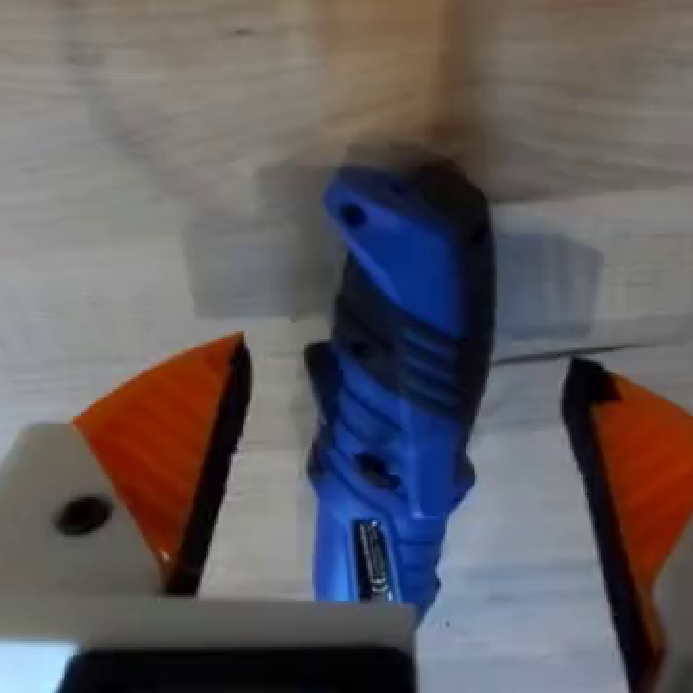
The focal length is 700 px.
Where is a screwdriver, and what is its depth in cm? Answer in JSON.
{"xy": [399, 393], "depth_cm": 20.2}
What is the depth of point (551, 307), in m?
0.230
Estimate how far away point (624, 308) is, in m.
0.230
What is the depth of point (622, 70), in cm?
18.9
